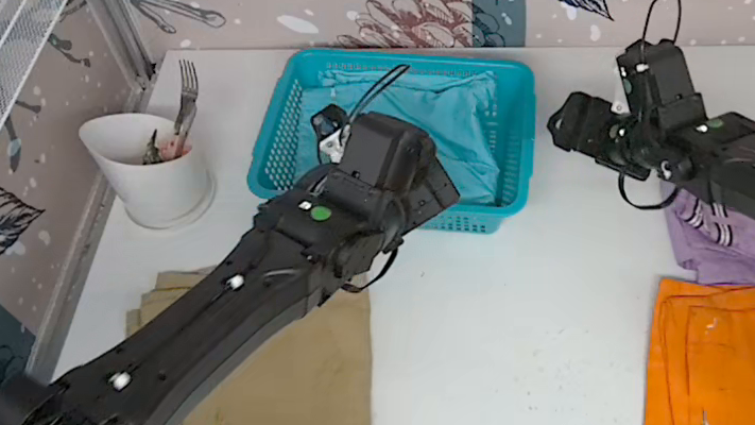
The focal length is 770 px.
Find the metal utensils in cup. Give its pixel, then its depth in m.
(176, 143), 1.020 m
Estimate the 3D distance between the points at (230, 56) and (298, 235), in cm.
73.6
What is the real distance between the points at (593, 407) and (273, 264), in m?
0.488
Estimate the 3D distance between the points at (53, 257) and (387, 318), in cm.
49.4
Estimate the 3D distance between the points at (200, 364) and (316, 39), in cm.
74.8
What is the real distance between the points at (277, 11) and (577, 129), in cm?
58.3
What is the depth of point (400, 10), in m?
1.221
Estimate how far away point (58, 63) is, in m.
1.075
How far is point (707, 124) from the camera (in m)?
0.709
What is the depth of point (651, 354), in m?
0.907
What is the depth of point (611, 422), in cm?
86.9
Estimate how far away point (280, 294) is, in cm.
53.8
